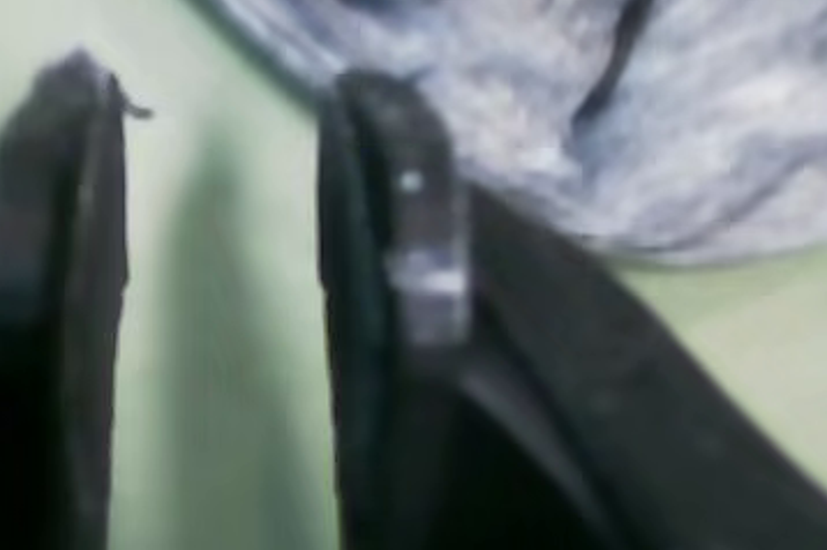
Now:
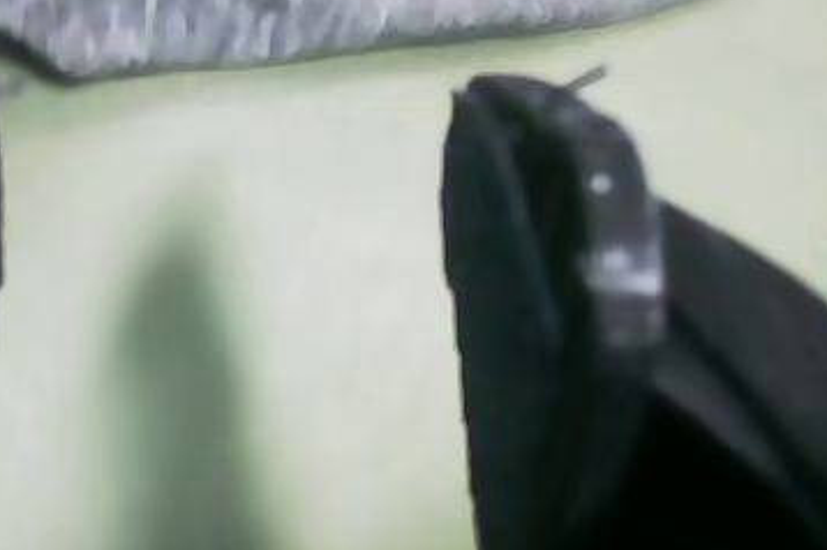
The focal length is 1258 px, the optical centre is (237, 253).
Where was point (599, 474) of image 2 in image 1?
on the gripper
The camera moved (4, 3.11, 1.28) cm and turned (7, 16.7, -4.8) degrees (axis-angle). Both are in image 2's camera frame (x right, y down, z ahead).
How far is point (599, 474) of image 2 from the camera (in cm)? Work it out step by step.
Same point in image 1: it moves with the camera, so can't triangulate
Depth by eye: about 8.1 cm
